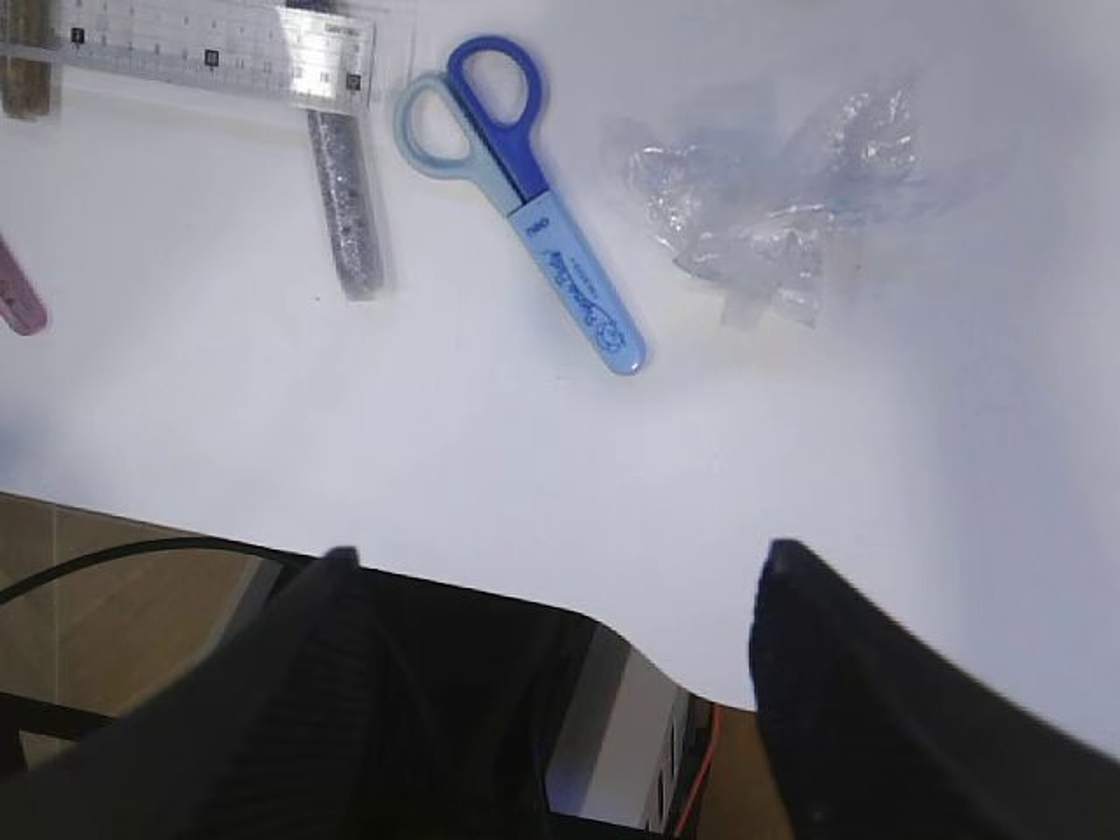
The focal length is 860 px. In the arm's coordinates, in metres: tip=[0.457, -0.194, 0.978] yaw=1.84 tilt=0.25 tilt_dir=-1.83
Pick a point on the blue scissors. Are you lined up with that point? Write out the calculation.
Blue scissors: at (524, 195)
Spot straight below the gripper: (659, 301)
Gap right in the image ~ -0.046 m
Gap up in the image ~ 0.036 m
Image right, in the arm's axes = (cos(yaw), sin(yaw)) = (cos(1.84), sin(1.84)) = (-0.266, 0.964)
Image up, in the arm's axes = (-sin(yaw), cos(yaw)) = (-0.964, -0.266)
Move = gap right * image right + gap up * image up = -0.046 * (-0.266, 0.964) + 0.036 * (-0.964, -0.266) = (-0.022, -0.054) m
Goal = tip + move = (0.457, -0.194) + (-0.022, -0.054) = (0.435, -0.248) m
Distance to move = sqrt((-0.022)**2 + (-0.054)**2) = 0.058 m
Lined up (within 0.02 m)? 0.058 >= 0.02, so no
